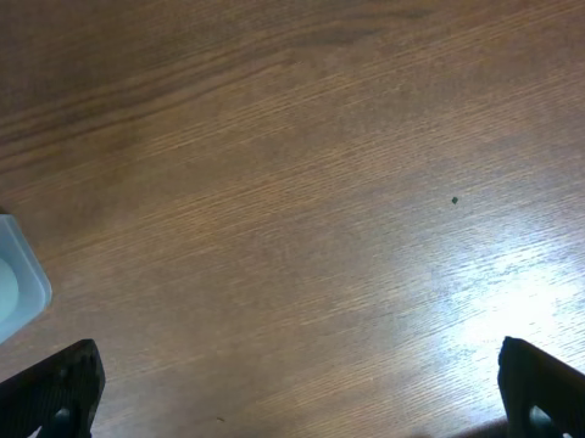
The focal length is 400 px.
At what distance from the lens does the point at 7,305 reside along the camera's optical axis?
28.4cm

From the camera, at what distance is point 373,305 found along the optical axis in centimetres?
29.3

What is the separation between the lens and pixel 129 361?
0.29 metres

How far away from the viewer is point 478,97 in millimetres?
279

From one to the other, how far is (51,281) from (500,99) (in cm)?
34.9

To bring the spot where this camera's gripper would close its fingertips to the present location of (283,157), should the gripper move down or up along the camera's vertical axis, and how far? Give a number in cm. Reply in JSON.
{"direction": "up", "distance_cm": 7.8}

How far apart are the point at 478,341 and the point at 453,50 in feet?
0.70

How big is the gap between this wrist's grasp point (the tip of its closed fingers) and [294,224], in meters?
0.19

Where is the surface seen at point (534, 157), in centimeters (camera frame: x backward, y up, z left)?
(-28.4, 4.4, -17.5)

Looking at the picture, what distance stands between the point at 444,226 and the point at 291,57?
6.40 inches

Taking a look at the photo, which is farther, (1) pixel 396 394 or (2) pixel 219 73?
(1) pixel 396 394

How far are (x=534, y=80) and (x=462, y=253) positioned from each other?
13.3 centimetres

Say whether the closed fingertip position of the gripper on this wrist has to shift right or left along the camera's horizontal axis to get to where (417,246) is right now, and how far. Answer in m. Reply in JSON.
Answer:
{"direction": "right", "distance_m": 0.092}

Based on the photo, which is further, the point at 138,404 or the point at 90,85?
the point at 138,404

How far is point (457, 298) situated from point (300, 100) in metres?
0.18

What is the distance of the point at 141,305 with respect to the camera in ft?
0.95

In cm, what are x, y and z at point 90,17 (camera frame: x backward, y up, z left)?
(-26.8, 13.8, 13.8)

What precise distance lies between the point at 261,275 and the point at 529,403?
0.22 metres

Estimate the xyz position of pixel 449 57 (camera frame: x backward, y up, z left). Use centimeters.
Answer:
(-27.6, 11.3, -11.0)

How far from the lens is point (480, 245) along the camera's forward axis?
0.29 m

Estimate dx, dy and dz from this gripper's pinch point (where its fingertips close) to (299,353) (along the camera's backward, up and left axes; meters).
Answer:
(-0.201, -0.066, -0.005)

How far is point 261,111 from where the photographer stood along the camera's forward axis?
10.91 inches

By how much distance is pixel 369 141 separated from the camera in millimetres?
281

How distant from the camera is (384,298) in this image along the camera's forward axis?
293 mm

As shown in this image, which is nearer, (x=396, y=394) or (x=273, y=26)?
(x=273, y=26)
